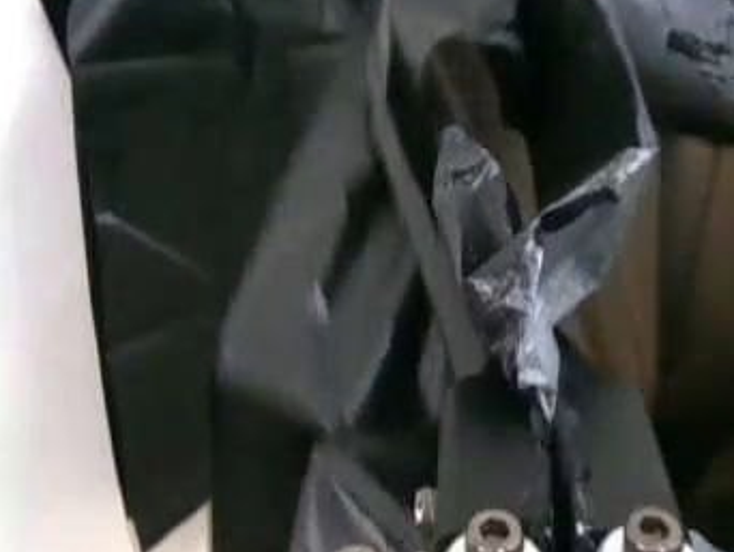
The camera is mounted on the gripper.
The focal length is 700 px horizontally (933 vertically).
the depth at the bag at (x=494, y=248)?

12.1 centimetres from the camera.

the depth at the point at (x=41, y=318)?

44.9 centimetres from the camera.

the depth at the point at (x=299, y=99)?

44.9 centimetres from the camera.

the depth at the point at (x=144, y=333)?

43.9 centimetres from the camera.

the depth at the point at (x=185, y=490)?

47.9 centimetres from the camera.

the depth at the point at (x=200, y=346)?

46.5 centimetres from the camera.

